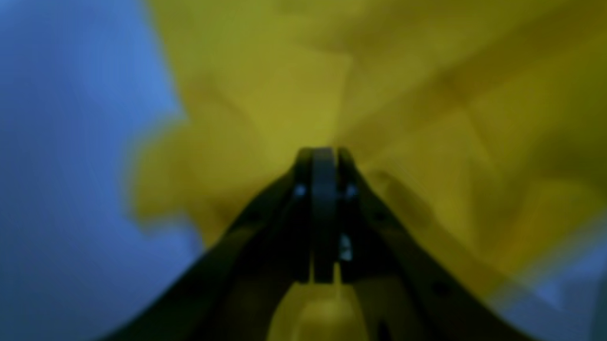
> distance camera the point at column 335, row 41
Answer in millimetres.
around 159 mm
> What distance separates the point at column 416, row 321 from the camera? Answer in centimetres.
around 6 cm
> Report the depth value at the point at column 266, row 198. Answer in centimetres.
around 9 cm
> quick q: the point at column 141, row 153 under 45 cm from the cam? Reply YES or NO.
YES
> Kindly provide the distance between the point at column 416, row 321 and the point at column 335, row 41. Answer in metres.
around 0.14 m
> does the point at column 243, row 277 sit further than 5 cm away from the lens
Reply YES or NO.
YES
